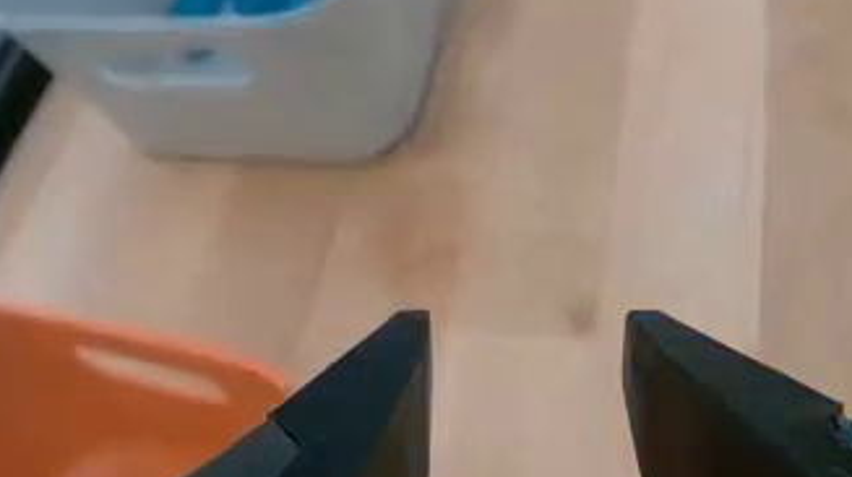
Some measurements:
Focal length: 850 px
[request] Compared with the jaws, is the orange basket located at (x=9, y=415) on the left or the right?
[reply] For the orange basket located at (x=9, y=415), it's left.
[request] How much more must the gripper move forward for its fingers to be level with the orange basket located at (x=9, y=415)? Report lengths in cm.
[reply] The orange basket located at (x=9, y=415): 10.9 cm.
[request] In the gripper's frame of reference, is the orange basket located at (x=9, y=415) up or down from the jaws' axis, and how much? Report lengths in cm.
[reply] Go 8.1 cm down.
